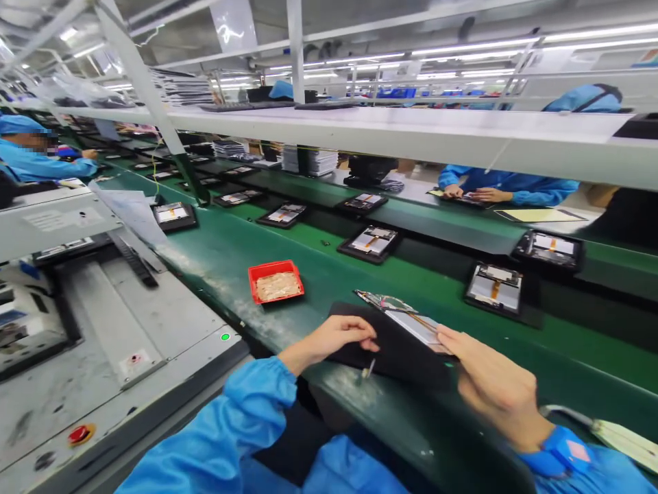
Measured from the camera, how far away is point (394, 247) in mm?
768

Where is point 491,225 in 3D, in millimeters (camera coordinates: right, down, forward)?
(658, -114, 923)

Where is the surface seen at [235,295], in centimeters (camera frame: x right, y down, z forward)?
(-25.5, 17.3, 57.7)

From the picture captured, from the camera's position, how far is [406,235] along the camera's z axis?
33.03 inches

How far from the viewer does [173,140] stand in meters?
0.760

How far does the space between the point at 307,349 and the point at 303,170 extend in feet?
4.545

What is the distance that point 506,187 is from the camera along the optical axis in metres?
1.199

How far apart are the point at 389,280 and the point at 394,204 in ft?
1.969

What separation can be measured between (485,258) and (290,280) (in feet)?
2.046

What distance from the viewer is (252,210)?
0.976 m

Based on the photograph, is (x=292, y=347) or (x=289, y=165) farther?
(x=289, y=165)

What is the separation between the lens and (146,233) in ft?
1.989

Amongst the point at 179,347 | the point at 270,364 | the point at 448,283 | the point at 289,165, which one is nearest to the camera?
the point at 270,364

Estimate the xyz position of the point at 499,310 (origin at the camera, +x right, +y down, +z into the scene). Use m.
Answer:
(0.416, 0.207, 0.562)

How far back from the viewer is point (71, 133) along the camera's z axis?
5.640 feet

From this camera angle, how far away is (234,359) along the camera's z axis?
22.27 inches

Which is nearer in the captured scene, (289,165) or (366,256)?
(366,256)

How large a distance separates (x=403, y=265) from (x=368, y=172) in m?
0.773

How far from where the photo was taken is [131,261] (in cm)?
65.3

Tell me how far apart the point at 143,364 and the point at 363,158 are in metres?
1.299

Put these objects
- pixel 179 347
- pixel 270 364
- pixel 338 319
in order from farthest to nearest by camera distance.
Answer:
pixel 179 347, pixel 338 319, pixel 270 364

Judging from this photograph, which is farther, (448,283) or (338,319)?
(448,283)

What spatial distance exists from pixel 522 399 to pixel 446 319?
0.312 m
